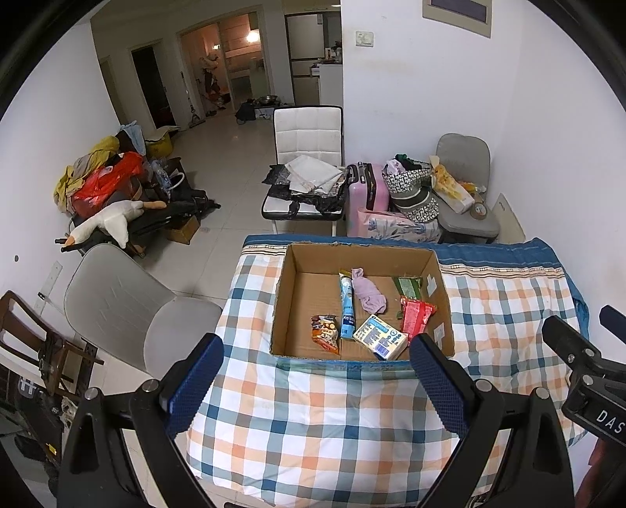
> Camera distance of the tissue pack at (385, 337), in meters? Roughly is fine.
0.43 m
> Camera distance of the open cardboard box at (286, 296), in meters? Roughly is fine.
0.51 m
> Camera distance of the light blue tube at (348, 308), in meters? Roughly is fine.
0.51 m
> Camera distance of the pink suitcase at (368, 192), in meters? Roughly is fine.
1.22 m
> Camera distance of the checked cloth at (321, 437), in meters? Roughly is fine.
0.37 m
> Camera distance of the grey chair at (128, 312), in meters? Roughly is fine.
0.74 m
